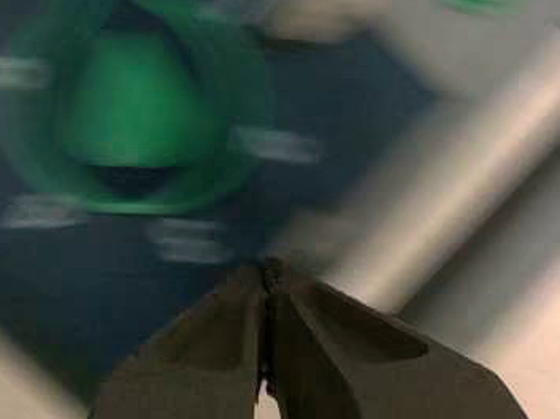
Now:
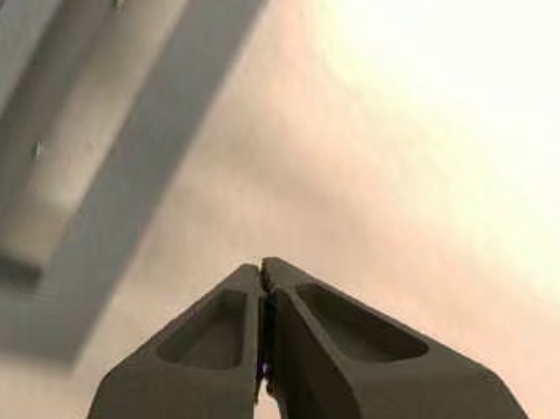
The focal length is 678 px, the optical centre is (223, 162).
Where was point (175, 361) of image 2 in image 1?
on the gripper
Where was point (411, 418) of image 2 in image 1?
on the gripper
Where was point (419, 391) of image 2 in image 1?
on the gripper
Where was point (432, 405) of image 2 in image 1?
on the gripper
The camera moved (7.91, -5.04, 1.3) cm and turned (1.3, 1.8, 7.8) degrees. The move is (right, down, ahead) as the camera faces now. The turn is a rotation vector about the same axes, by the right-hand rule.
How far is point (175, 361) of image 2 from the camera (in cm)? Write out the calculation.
Match in image 1: it moves with the camera, so can't triangulate
Estimated depth: about 9.0 cm
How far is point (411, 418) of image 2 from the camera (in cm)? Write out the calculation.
Match in image 1: it moves with the camera, so can't triangulate
Estimated depth: about 7.5 cm
